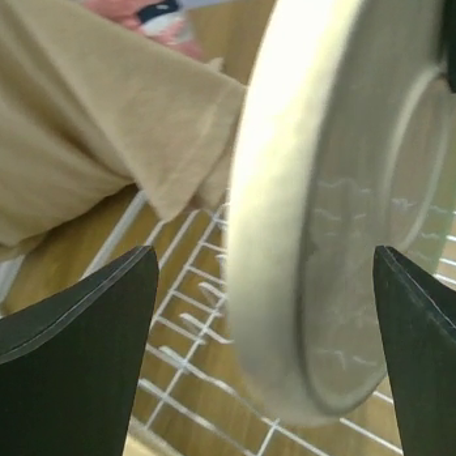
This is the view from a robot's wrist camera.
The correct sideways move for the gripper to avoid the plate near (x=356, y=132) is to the left.
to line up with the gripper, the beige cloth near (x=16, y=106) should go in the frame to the right.
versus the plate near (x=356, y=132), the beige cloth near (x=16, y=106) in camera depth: farther
